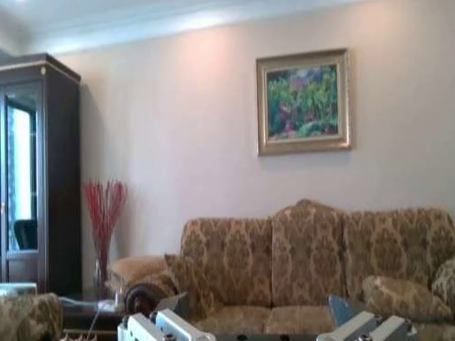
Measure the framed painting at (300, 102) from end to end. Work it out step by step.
Actual span ~ 78.9 cm
Edge pixels: (258, 103), (349, 101)
Span in the image = sqrt((349 - 258)**2 + (103 - 101)**2) = 91 px
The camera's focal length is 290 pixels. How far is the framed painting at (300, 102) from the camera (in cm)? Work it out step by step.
Depth = focal length * actual span / span in the image = 290 * 78.9 / 91 = 251.4 cm
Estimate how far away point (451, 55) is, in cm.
237.0
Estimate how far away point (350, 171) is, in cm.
251.5
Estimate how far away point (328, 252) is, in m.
2.21
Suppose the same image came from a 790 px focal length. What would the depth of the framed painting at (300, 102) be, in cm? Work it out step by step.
Depth = focal length * actual span / span in the image = 790 * 78.9 / 91 = 685.0 cm
